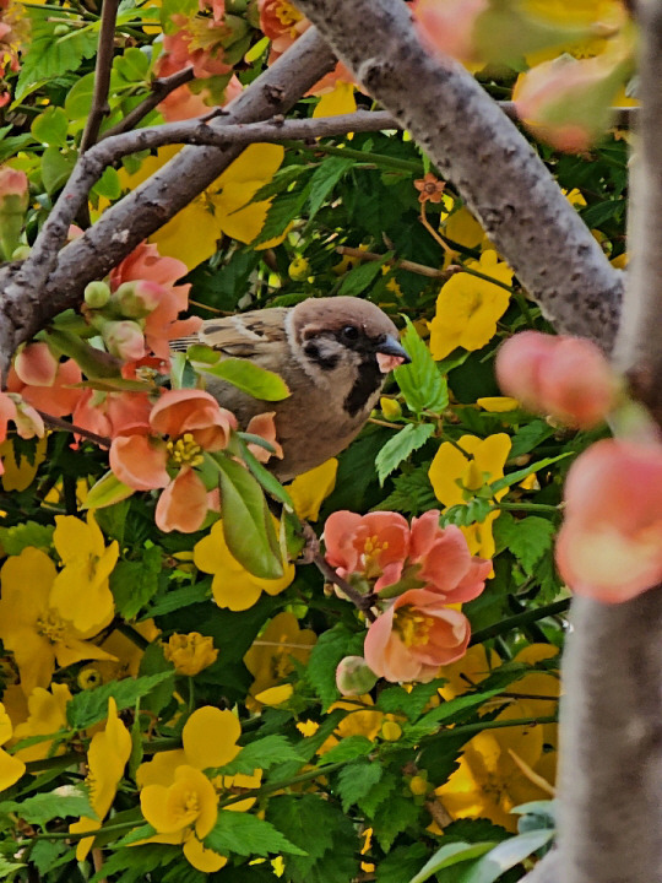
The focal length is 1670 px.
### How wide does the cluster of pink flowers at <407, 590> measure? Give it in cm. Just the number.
5.1

